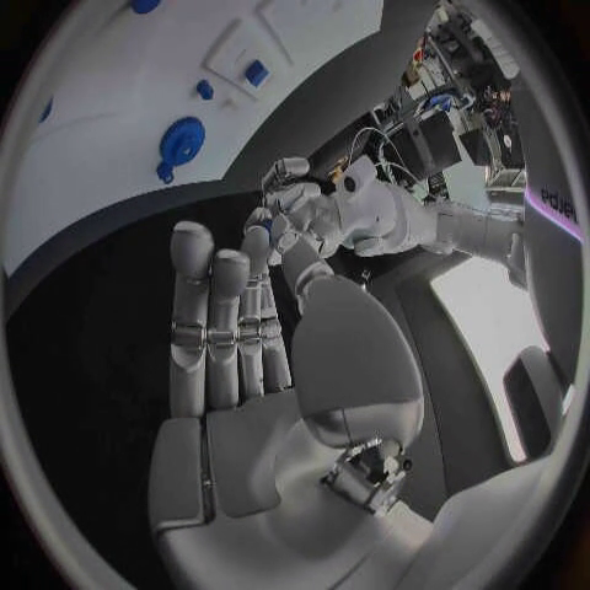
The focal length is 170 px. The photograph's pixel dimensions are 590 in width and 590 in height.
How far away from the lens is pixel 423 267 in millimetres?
2186

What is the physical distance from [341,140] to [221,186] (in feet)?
4.13

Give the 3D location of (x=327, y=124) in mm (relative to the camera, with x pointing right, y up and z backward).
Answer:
(114, 418, -401)

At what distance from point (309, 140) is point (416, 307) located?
2325 millimetres

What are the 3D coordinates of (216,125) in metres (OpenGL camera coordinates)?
(-0.104, 0.190, -0.174)

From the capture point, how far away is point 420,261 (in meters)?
2.29

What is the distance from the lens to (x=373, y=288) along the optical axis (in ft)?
8.98

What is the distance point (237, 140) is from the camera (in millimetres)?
238

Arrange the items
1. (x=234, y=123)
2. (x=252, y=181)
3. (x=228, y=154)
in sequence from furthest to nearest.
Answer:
(x=252, y=181)
(x=228, y=154)
(x=234, y=123)

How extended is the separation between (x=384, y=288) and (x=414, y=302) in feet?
2.06

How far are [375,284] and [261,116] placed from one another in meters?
2.98

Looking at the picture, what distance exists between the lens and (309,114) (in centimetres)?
30.1

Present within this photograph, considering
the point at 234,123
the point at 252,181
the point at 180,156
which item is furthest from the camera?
the point at 252,181

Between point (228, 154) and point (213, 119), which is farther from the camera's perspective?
point (228, 154)

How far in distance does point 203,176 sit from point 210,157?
0.130 ft

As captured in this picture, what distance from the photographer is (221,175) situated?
0.30 meters

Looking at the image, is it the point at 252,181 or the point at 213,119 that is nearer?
the point at 213,119

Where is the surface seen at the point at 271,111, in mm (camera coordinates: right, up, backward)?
(-34, 254, -219)

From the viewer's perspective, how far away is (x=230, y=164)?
0.29m

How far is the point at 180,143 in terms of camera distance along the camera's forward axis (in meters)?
0.14

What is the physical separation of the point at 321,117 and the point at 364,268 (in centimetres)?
284.8

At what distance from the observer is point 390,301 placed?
2.31 metres

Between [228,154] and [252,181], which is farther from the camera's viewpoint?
[252,181]
